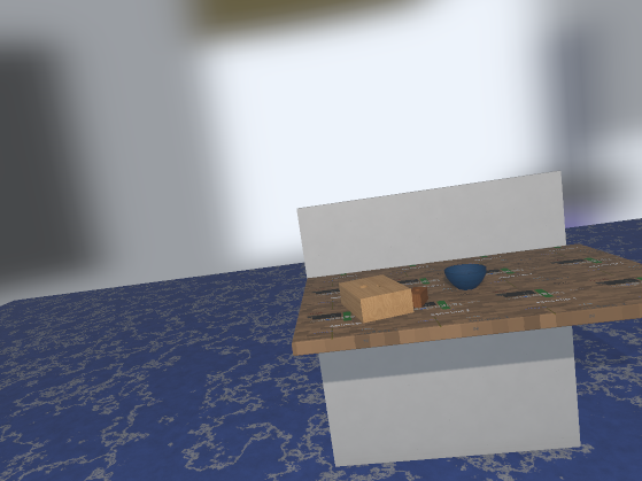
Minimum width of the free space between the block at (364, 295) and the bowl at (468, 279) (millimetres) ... 139
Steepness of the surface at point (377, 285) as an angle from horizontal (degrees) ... 0
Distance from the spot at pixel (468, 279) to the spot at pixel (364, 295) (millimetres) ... 276
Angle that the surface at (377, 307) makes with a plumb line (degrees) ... 0
